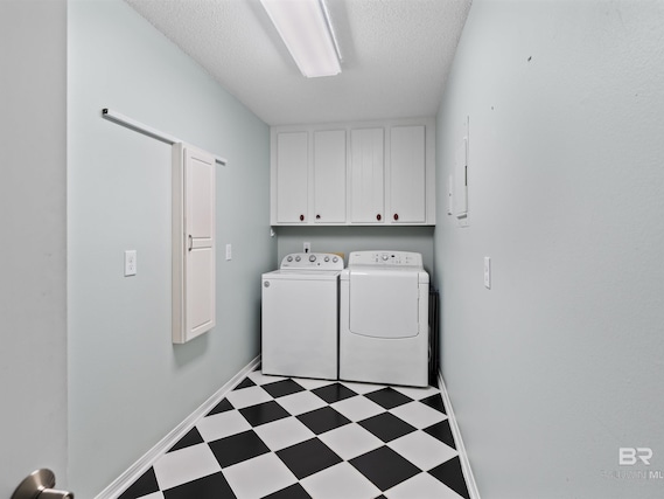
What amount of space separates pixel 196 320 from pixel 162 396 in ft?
1.40

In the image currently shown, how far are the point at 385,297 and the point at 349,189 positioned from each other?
1153 mm

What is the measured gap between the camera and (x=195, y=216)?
6.68 feet

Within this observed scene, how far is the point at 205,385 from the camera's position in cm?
231

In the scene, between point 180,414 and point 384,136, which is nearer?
point 180,414

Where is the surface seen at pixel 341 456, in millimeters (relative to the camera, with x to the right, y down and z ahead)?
(47, 1076, 1854)

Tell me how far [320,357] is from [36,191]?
2639 mm

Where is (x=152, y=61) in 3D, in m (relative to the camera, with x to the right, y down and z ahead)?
(-0.91, -0.95, 1.77)

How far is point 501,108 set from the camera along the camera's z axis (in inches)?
45.3

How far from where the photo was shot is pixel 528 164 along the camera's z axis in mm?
924

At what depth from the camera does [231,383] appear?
2673 mm

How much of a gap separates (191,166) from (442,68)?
1696 millimetres

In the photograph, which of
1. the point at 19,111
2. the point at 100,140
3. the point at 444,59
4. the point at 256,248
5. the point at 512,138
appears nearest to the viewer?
the point at 19,111

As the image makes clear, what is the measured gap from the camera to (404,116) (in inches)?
127

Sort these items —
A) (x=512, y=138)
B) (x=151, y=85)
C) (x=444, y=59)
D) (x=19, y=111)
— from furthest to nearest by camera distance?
(x=444, y=59), (x=151, y=85), (x=512, y=138), (x=19, y=111)

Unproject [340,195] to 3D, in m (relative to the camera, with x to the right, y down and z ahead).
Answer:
(0.07, -0.52, 3.41)

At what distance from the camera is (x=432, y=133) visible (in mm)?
3237

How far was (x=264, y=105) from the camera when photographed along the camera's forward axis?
291 centimetres

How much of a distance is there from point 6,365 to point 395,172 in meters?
3.17

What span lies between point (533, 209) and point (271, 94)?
2.29m

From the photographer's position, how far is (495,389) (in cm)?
123

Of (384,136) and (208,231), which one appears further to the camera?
(384,136)

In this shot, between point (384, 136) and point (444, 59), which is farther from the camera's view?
point (384, 136)
